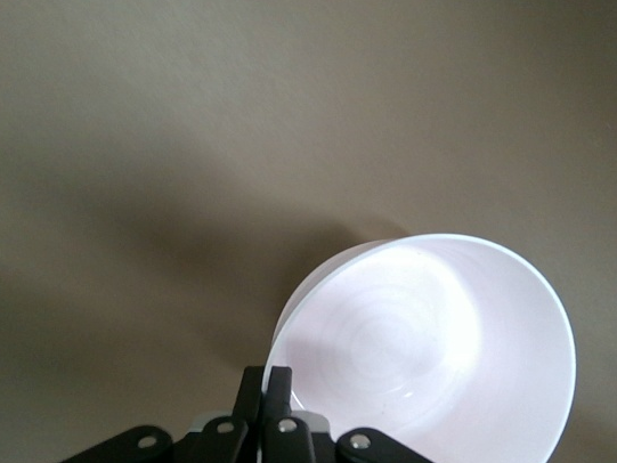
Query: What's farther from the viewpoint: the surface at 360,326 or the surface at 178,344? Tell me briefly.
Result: The surface at 178,344, I'd say.
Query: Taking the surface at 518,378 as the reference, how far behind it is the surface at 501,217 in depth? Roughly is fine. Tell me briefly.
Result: Around 14 cm deeper.
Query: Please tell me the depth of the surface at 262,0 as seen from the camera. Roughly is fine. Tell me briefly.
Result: Depth: 26 cm.
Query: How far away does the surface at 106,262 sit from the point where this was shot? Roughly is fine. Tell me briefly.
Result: Approximately 28 cm.
